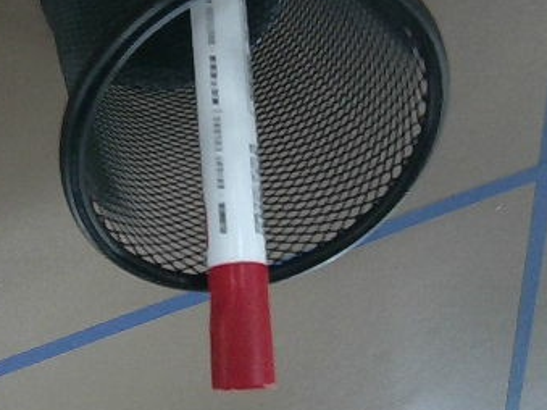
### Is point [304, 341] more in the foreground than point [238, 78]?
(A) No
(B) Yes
A

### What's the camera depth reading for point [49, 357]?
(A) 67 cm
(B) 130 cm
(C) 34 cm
C

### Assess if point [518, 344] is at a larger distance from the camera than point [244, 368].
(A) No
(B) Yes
B

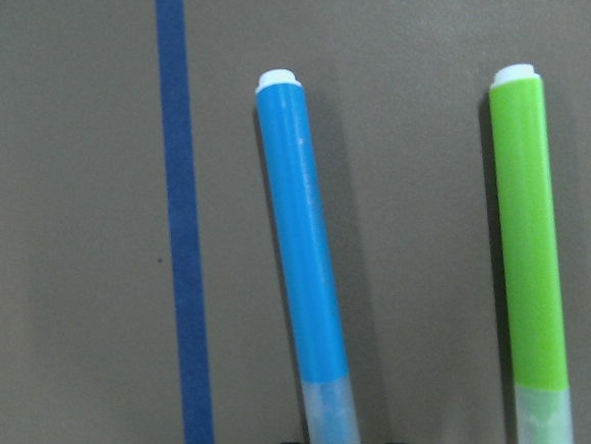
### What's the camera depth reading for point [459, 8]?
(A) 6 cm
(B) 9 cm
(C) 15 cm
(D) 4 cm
C

